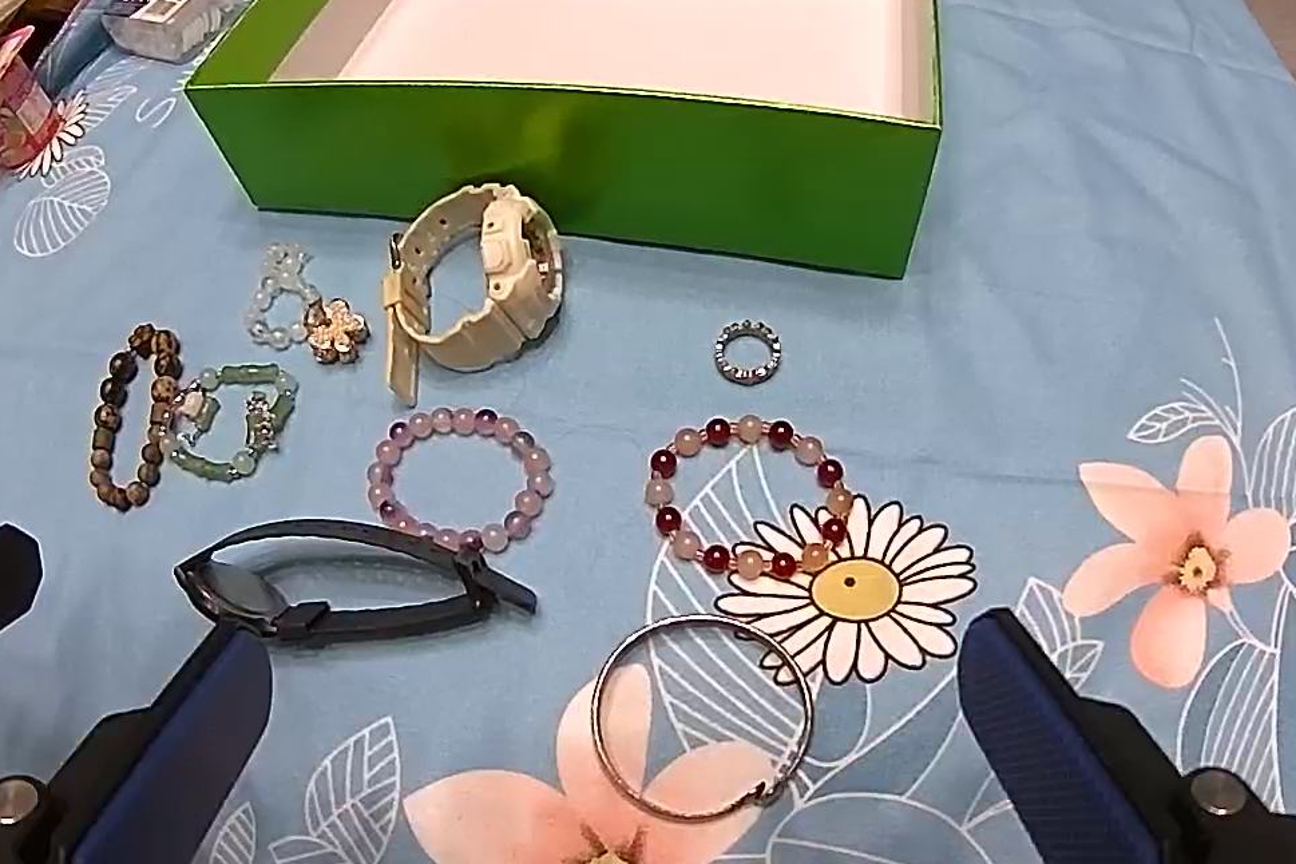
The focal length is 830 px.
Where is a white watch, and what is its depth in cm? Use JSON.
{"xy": [516, 242], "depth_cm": 25.9}
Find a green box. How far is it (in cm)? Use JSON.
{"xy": [450, 31], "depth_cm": 38.5}
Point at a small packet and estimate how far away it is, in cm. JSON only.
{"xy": [175, 7], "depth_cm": 39.7}
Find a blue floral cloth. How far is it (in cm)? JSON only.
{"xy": [1134, 405], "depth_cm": 24.9}
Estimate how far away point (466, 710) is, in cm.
22.5
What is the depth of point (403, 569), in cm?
24.9
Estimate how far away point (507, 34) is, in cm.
37.8
